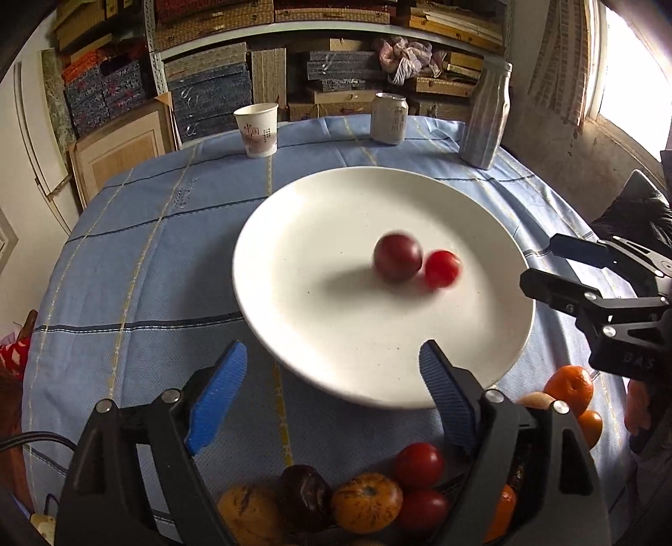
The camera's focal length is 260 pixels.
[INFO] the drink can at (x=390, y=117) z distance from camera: 37 centimetres.
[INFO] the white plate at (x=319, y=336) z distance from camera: 18 centimetres.
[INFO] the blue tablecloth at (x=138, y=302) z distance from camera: 20 centimetres.
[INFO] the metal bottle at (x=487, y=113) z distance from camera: 30 centimetres.
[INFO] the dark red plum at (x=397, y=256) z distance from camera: 18 centimetres.
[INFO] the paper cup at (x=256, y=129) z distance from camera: 34 centimetres.
